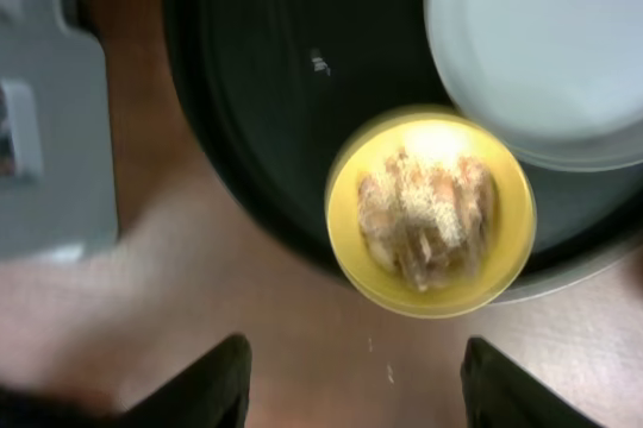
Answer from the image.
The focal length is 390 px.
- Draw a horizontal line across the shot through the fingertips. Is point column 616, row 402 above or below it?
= below
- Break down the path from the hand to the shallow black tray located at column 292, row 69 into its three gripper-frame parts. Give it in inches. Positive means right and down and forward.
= [-1.8, -2.0, 8.5]
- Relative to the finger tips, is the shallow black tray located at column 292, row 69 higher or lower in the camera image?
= higher
